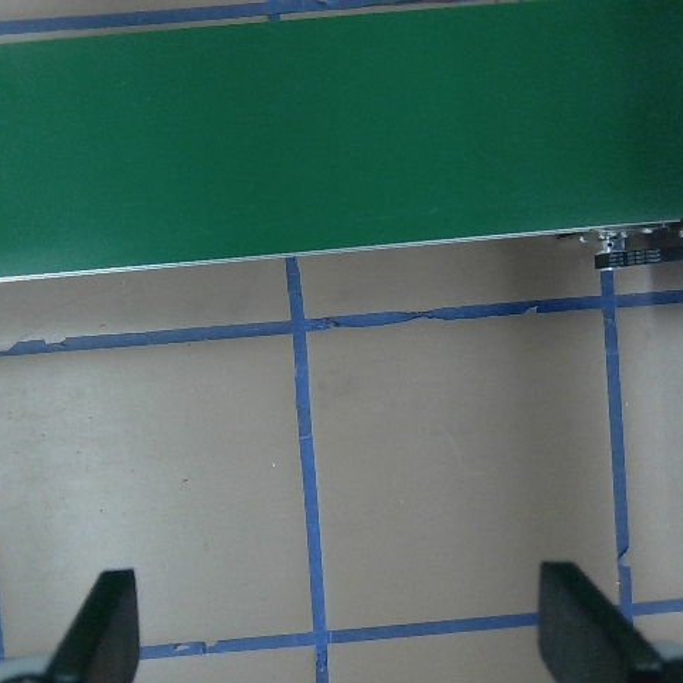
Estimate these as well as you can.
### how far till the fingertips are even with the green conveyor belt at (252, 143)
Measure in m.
about 0.286 meters

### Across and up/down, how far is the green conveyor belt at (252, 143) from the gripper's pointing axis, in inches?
1.3 inches to the left, 6.1 inches up

